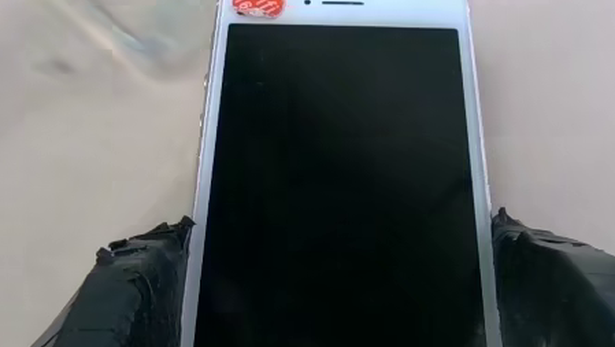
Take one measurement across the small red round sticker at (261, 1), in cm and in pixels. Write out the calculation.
Physical size ≈ 1.3 cm
Edges: (230, 1), (284, 1)
Apparent size = 284 − 230 = 54 px
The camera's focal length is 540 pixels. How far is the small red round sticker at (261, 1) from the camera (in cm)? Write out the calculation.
Distance = focal length × physical size ÷ apparent size = 540 × 1.3 ÷ 54 = 13.0 cm
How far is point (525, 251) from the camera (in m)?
0.087
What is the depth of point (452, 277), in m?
0.093
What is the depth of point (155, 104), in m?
0.136
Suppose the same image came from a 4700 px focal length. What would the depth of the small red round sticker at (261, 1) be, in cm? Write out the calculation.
Distance = focal length × physical size ÷ apparent size = 4700 × 1.3 ÷ 54 = 113.1 cm
